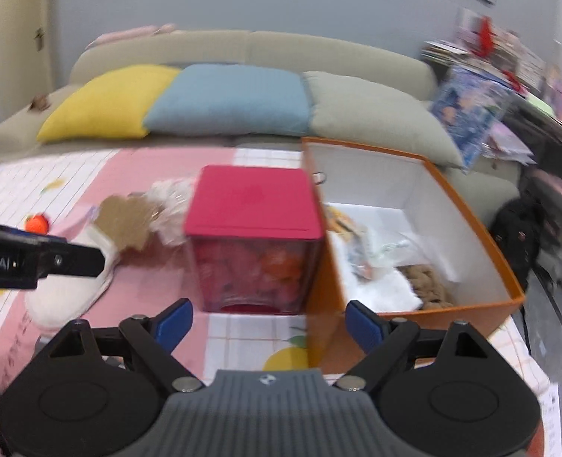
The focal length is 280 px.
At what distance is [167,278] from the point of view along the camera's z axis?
320 millimetres

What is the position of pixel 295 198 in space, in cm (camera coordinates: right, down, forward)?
(1.4, -2.8, 26.5)

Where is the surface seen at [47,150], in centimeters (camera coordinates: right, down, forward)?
(-69.7, -24.4, 59.6)

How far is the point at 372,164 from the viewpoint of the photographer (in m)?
0.420

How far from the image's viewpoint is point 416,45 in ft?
3.880

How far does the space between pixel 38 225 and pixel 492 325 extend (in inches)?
24.59

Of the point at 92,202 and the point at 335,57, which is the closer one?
the point at 92,202

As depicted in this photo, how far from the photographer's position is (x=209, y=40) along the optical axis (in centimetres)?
105.6

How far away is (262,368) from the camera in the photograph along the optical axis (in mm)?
249

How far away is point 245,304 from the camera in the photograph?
0.949 ft

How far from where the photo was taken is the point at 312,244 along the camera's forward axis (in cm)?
23.8

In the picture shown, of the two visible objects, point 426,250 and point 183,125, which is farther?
point 183,125

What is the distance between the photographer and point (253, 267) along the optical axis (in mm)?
256

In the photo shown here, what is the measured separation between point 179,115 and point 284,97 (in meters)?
0.262

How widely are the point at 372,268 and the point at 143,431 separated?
0.906 feet

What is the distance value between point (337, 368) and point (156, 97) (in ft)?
2.460

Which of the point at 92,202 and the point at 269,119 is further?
the point at 269,119

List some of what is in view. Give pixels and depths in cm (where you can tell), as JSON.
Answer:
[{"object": "orange box", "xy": [416, 317]}, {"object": "red-lidded clear box", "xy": [252, 209]}, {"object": "brown knit", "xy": [427, 284], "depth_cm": 27.7}, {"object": "white slipper", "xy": [69, 291], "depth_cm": 27.0}, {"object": "white cloth", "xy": [379, 288], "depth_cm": 27.4}, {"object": "black backpack", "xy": [524, 228]}]
